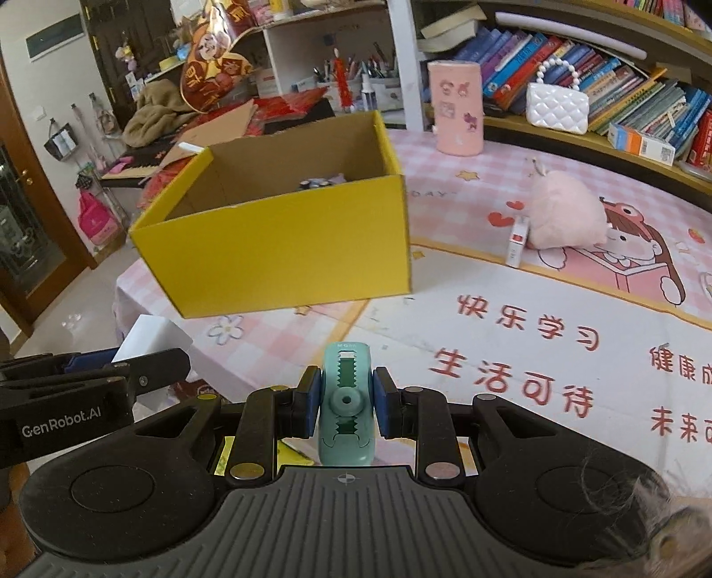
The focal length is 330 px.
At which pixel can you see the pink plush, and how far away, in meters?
(565, 214), 0.253 meters

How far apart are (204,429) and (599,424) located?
249mm

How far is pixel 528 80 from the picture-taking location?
0.46 m

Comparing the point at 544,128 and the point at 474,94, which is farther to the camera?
the point at 544,128

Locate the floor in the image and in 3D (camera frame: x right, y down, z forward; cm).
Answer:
(76,320), at (-174.2, 16.5, 164.1)

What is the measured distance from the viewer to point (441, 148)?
1.696 feet

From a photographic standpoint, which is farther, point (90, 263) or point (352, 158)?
point (90, 263)

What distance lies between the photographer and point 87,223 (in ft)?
5.91

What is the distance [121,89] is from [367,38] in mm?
1874

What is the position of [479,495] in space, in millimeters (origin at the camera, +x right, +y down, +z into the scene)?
(24, 35, 48)

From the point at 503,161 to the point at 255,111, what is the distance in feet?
1.99

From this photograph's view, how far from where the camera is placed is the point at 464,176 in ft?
1.47

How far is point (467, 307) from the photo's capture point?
27.7cm

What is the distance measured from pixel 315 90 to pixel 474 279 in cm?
67.7

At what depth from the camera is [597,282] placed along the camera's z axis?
26.6 centimetres

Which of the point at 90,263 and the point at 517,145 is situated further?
the point at 90,263

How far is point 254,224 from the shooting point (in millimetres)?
243

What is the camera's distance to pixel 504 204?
381 mm

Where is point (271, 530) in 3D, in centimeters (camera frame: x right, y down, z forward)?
(-1.1, 3.6, 4.1)

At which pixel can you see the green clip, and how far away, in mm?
(346, 407), 120 mm
